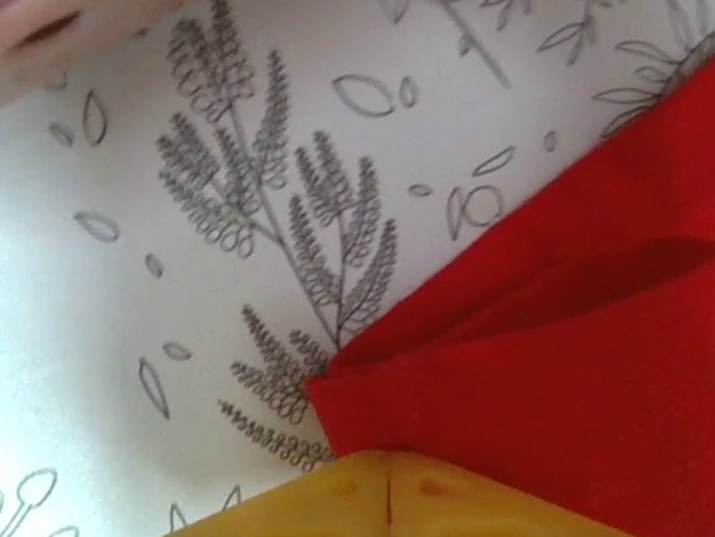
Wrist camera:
The depth of point (686, 251) is 4 inches.
The z-distance from the camera to point (109, 145) is 4 inches.
The distance from the camera to point (68, 484) comes out to 4 inches.
